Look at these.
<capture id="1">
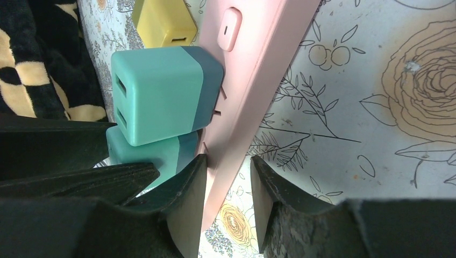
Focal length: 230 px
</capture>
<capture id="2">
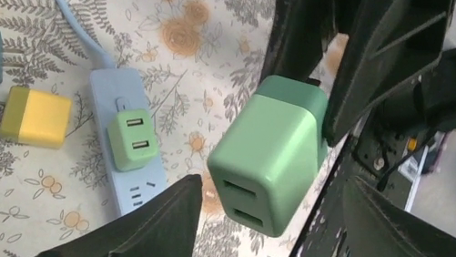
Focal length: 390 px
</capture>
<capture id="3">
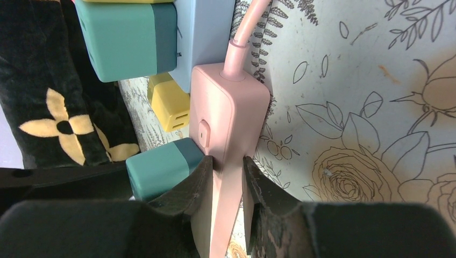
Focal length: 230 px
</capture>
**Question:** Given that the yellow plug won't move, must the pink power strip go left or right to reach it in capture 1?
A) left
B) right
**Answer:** A) left

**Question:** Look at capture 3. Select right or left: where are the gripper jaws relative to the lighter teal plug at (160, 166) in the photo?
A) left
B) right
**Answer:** B) right

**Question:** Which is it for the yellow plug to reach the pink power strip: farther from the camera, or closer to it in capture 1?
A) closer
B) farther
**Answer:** A) closer

